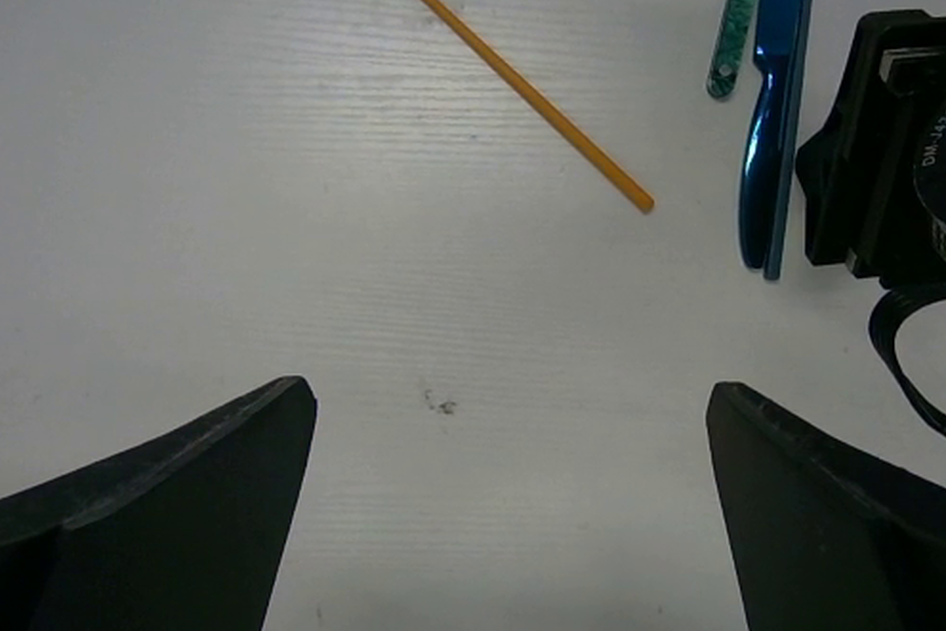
<question>lateral delta fingertips to the orange stick located at [550, 113]
Report lengths in centimetres.</question>
<answer>1.1 cm to the right</answer>
<question>my fingertips and the glossy blue utensil located at [779, 12]: how far apart (centimetres)?</question>
<answer>28.7 cm</answer>
<question>How far should the end effector advance along its axis to be level with the teal knife handle located at [761, 164] (centimetres)?</question>
<answer>19.8 cm</answer>
<question>In the left-right direction, how far is the teal knife handle located at [761, 164] from the fingers (centimetres)?</question>
<answer>11.2 cm to the right</answer>
<question>How much approach distance remains between the fingertips and the orange stick located at [550, 113] (centimetres)?</question>
<answer>21.4 cm</answer>
